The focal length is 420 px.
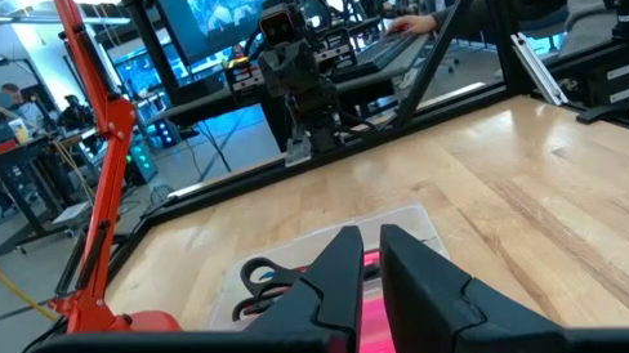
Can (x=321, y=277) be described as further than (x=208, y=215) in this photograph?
No

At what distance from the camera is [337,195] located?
2.020 ft

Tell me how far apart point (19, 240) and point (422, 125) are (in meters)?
4.51

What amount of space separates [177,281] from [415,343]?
52.9 centimetres

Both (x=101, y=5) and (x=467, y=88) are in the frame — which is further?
(x=101, y=5)

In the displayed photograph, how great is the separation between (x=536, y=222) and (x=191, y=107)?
41.89 inches

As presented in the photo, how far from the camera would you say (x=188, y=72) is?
4.087ft

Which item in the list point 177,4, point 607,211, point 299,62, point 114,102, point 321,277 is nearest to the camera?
point 321,277

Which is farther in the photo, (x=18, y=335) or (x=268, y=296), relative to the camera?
(x=18, y=335)

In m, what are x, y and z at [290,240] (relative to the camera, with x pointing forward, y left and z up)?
(0.501, 0.028, -0.076)

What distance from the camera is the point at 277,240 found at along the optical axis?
55.6 centimetres

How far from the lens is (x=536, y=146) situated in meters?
0.52

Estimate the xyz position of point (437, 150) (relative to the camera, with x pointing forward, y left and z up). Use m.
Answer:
(0.630, -0.188, 0.040)

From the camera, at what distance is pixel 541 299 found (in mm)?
306

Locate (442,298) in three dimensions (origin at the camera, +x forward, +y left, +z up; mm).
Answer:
(67, -21, -20)

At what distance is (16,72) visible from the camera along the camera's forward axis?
459.6cm

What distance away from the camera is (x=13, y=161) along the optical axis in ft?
12.55

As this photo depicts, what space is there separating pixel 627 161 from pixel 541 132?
0.468 ft

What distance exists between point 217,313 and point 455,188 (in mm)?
308

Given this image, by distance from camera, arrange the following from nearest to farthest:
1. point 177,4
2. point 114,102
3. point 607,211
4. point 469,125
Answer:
point 607,211
point 114,102
point 469,125
point 177,4

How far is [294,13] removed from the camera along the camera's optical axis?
590 millimetres

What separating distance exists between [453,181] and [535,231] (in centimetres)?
15.6

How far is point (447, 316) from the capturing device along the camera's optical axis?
0.204 ft
